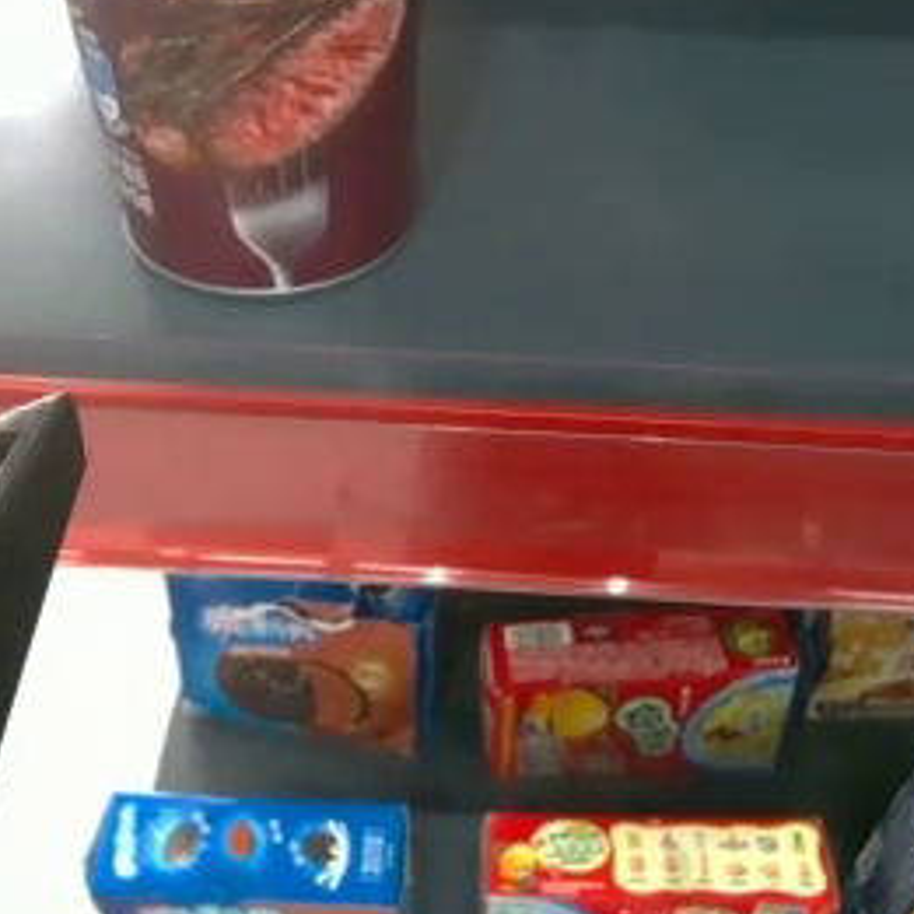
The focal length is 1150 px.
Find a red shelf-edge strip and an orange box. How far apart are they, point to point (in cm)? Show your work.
Red shelf-edge strip: pixel (562, 499), depth ≈ 22.7 cm
Orange box: pixel (618, 894), depth ≈ 47.2 cm
Gap across the image ≈ 16.9 cm
Depth gap = 47.2 - 22.7 = 24.5 cm
Distance = √(gap across the image² + depth gap²) = √(16.9² + 24.5²) = 29.8 cm
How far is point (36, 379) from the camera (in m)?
0.227
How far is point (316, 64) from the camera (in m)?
0.204
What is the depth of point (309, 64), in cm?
20.3
